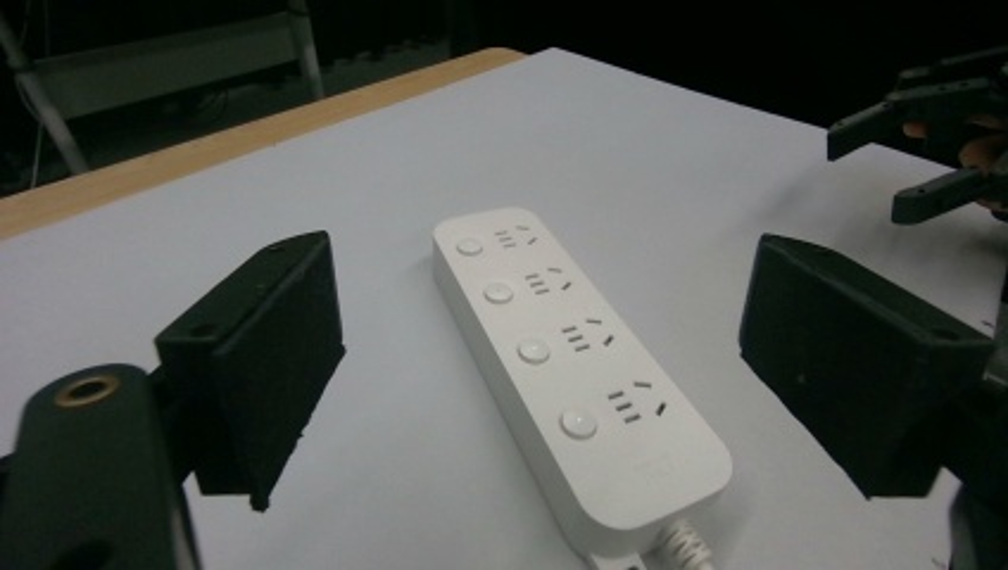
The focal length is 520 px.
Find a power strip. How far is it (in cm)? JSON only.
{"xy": [628, 459], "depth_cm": 20.0}
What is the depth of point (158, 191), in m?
0.39
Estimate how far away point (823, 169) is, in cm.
45.0
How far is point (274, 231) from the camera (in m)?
0.35
